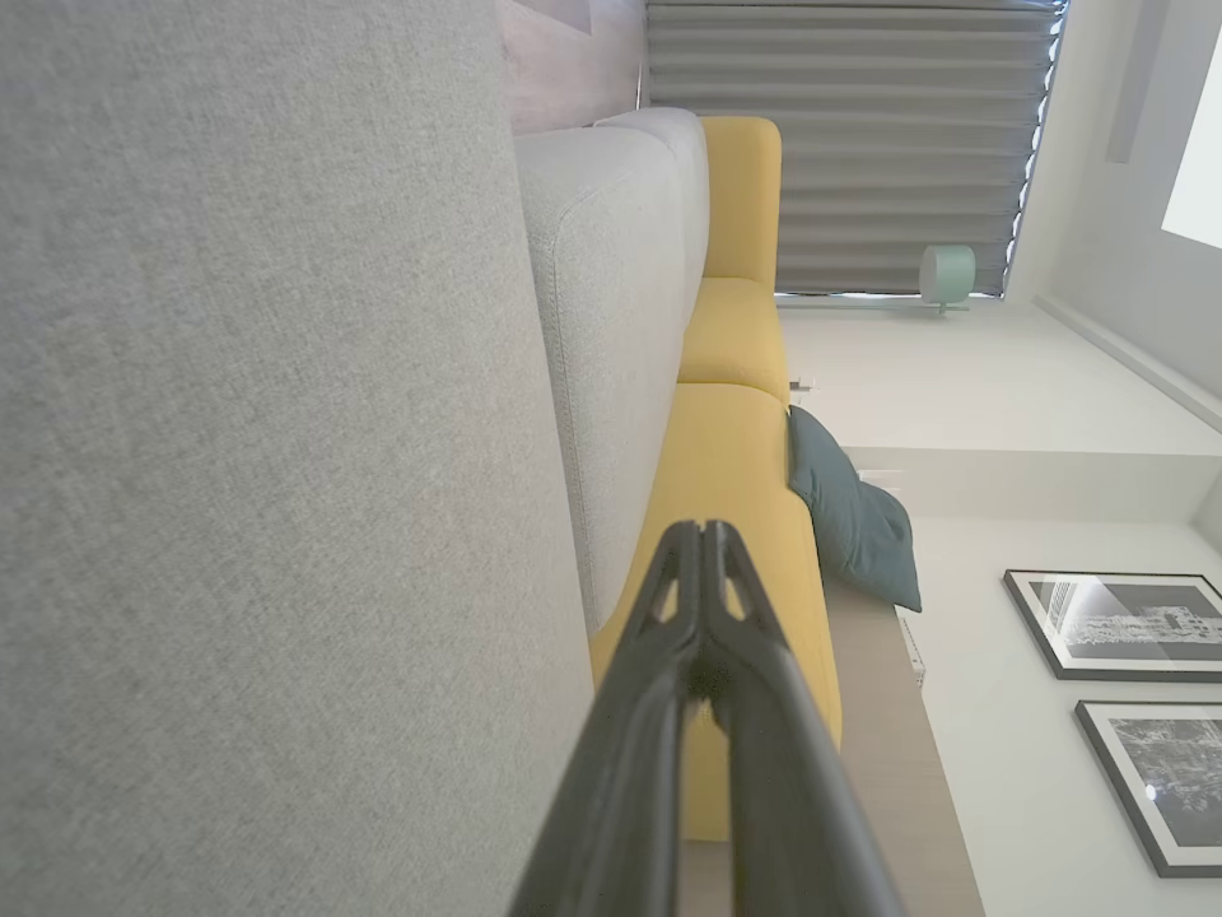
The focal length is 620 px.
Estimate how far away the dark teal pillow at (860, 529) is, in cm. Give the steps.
Physical size ~ 45.9 cm
Endpoints: (818, 422), (888, 601)
Size in pixels = sqrt((888 - 818)**2 + (601 - 422)**2) = 192 px
Depth = focal length * physical size / size in pixels = 620 * 45.9 / 192 = 148.2 cm
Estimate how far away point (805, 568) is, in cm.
109.9
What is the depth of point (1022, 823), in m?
1.235
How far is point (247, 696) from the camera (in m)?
0.159
